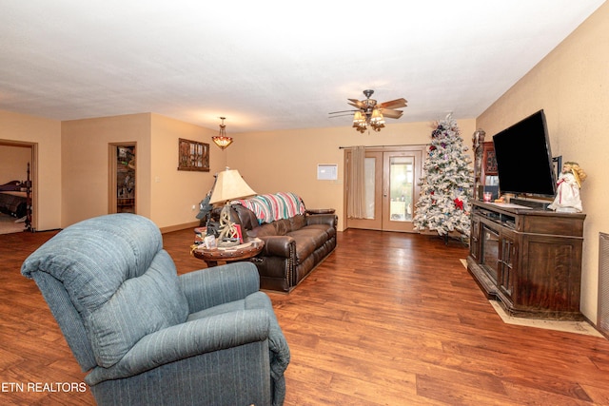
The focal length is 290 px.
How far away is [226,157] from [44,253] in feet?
25.4

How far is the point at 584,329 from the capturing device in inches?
94.3

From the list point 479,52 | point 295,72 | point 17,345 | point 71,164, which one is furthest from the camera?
point 71,164

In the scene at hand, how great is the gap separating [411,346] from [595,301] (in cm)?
167

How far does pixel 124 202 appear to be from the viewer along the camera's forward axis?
747 cm

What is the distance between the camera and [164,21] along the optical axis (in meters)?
2.60

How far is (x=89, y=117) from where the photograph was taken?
6.60 meters

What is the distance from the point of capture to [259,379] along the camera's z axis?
126cm

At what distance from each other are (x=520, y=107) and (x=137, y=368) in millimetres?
4883

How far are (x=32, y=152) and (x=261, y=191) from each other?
17.5 ft

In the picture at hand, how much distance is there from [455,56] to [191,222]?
6531 millimetres

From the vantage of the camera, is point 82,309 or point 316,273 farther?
point 316,273

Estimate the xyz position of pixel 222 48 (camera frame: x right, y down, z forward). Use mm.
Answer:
(-879, -1656, 3102)

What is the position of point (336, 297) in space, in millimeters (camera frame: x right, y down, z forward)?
(340, 1005, 3098)

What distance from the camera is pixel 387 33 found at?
9.18 ft

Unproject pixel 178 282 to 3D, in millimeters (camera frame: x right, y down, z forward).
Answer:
(-772, 489, 1777)

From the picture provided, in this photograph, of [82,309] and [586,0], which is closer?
[82,309]

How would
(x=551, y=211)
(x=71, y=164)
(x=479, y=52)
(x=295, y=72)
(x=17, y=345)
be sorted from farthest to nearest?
1. (x=71, y=164)
2. (x=295, y=72)
3. (x=479, y=52)
4. (x=551, y=211)
5. (x=17, y=345)

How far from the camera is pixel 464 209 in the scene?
5.53 m

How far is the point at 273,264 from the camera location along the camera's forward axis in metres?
3.22

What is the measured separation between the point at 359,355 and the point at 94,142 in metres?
7.36

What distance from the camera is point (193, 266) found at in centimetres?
411
